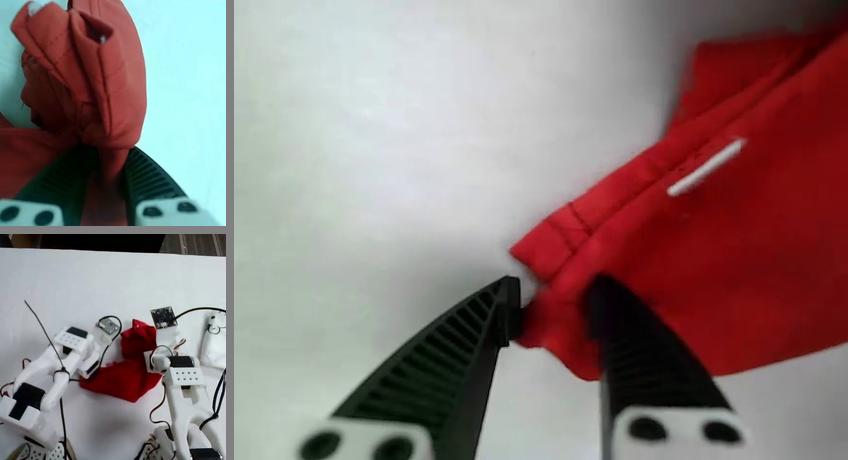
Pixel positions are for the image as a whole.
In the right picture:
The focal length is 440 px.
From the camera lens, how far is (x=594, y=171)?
0.119 meters

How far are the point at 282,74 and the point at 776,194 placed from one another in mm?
131

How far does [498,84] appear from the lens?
0.353ft

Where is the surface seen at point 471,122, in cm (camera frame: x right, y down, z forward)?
(-1.5, -2.6, 11.2)

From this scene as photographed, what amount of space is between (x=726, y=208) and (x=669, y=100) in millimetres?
36

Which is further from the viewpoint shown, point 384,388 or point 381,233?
point 381,233

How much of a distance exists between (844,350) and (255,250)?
186 mm

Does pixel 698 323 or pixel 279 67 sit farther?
pixel 698 323

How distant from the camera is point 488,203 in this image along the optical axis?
4.81 inches

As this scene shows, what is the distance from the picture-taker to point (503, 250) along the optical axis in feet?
0.424

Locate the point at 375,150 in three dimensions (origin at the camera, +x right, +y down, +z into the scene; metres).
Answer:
(-0.040, -0.019, 0.114)

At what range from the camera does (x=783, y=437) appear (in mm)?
166

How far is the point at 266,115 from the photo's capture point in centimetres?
10.8

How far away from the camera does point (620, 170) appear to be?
0.119m

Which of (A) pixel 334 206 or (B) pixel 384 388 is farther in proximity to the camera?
(A) pixel 334 206

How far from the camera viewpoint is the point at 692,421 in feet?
0.245

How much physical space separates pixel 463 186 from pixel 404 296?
4.0 centimetres

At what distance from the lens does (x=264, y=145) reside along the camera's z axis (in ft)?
0.365

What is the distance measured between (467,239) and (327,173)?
41 mm

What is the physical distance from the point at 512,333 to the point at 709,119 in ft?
0.257

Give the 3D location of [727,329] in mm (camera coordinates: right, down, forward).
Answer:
(63, 34, 141)
